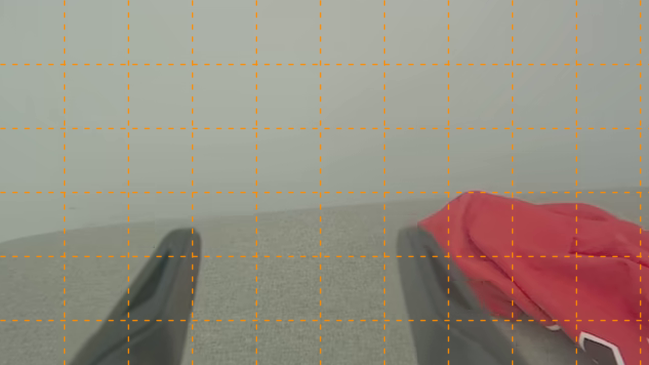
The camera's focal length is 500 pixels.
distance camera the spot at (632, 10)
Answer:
Approx. 60 centimetres
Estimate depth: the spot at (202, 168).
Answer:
Approx. 69 centimetres
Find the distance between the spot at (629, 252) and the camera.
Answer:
Approx. 28 centimetres
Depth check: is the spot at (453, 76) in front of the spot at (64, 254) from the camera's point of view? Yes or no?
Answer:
No
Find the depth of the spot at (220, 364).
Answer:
Approx. 29 centimetres
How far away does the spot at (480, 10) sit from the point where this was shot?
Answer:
Approx. 60 centimetres
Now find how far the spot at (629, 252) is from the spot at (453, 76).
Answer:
Approx. 40 centimetres
